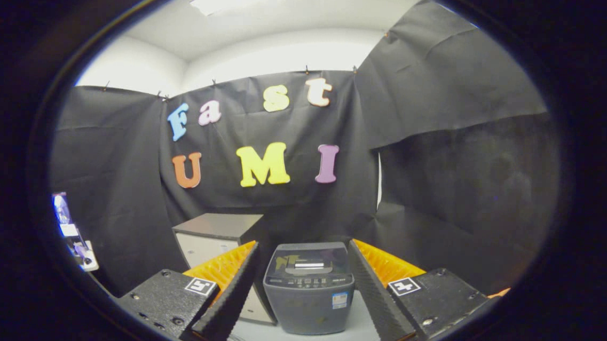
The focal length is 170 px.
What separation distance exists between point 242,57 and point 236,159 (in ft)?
3.761

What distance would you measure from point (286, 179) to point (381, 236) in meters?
0.793

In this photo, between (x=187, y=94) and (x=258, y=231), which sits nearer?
(x=258, y=231)

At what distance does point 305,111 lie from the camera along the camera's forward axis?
1155 millimetres

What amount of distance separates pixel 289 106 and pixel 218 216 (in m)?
0.962

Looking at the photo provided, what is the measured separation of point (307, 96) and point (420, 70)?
0.848 m

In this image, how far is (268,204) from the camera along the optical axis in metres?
1.213

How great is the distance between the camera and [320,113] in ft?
3.801

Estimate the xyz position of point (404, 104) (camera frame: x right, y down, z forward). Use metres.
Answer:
(0.465, -0.358, 0.637)

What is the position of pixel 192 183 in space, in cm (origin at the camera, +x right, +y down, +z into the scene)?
(-91.6, 11.6, 120.0)

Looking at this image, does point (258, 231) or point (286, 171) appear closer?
point (258, 231)

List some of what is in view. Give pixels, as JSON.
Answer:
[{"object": "pale tabletop", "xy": [359, 324]}]

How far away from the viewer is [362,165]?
3.681 ft

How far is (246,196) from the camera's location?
120.0 centimetres

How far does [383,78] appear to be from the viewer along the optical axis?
747mm

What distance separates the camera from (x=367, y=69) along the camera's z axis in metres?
0.886

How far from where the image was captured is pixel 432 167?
607 millimetres
